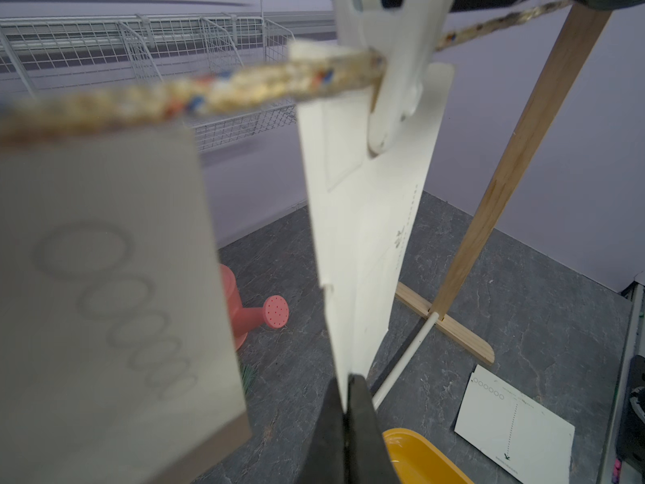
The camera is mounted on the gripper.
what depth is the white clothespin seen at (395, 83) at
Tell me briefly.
The white clothespin seen at (395, 83) lies at roughly 5.8 centimeters from the camera.
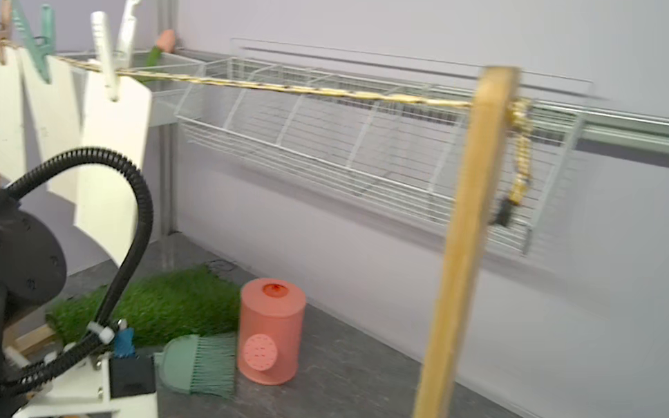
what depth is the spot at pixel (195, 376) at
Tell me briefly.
The spot at pixel (195, 376) lies at roughly 64.4 centimeters from the camera.
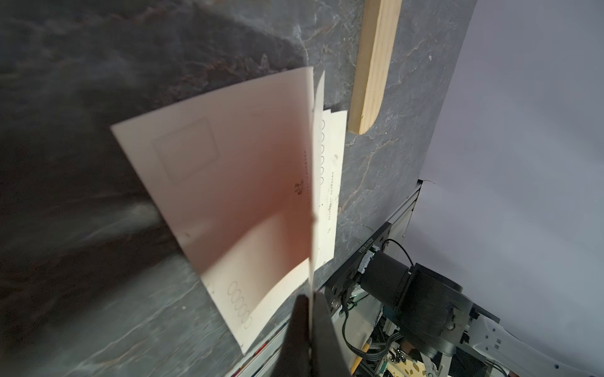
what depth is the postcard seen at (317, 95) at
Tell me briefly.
The postcard seen at (317, 95) lies at roughly 12.4 centimeters from the camera.
